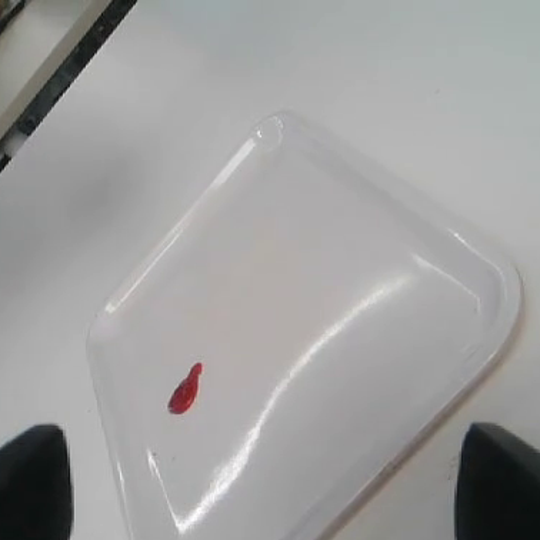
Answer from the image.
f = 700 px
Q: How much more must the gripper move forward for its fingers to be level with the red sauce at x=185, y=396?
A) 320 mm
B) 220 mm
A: B
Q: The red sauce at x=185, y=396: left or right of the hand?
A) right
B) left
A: B
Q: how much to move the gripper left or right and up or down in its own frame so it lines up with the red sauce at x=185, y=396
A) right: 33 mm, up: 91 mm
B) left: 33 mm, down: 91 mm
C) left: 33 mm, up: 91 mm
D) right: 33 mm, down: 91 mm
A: B
